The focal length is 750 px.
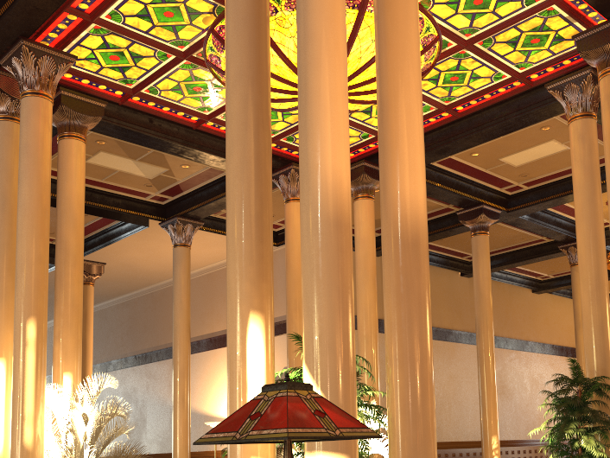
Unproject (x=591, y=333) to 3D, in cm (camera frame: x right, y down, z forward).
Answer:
(362, 129, 923)

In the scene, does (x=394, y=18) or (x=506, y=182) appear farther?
(x=506, y=182)

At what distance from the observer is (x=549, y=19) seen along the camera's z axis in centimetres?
945

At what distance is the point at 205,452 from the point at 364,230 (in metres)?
9.54

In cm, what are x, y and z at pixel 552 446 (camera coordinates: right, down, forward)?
(290, 249, 832)

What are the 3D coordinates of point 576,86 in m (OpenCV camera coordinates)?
(3.51, -1.82, 10.09)

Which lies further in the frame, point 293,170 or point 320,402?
point 293,170

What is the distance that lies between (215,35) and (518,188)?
26.1 ft

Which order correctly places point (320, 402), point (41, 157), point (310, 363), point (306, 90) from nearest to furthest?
point (320, 402) < point (310, 363) < point (306, 90) < point (41, 157)

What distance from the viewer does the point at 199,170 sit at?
1379 cm

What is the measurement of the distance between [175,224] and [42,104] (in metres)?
6.21

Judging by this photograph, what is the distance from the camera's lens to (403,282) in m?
5.45

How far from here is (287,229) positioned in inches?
502

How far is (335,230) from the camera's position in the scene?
4.99 metres

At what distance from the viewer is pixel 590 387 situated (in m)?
8.64

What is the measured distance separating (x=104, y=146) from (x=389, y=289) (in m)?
8.37

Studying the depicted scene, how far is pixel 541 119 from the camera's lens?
449 inches

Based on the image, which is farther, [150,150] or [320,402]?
[150,150]

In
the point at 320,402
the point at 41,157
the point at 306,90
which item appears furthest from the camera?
the point at 41,157

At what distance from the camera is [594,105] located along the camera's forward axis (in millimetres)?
10083

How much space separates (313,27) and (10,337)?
5687mm

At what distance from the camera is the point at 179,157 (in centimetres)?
1315

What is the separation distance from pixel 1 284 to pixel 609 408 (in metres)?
7.55
